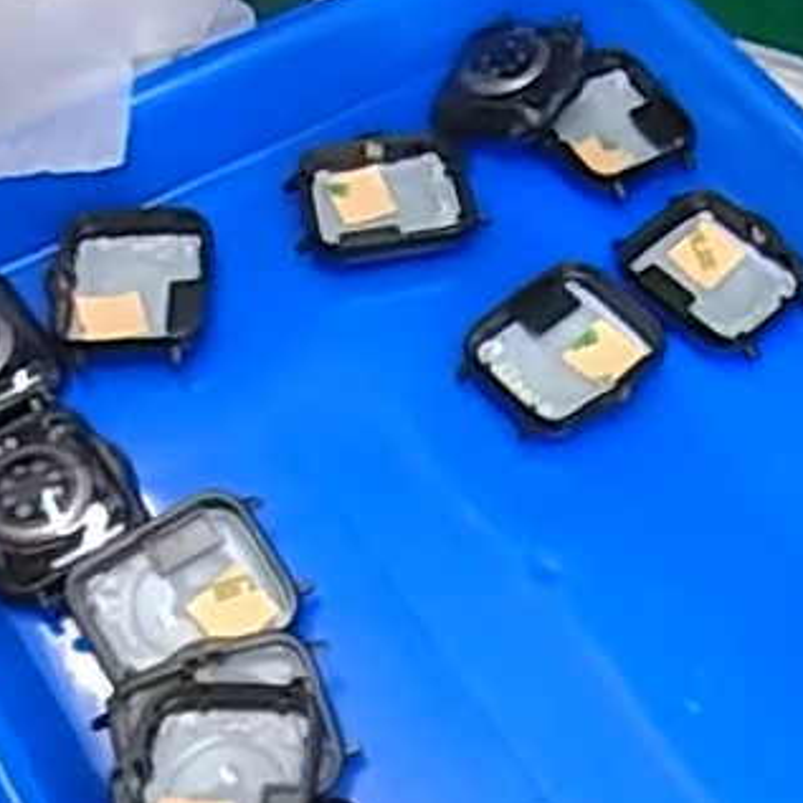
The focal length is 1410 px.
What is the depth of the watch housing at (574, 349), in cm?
34.8
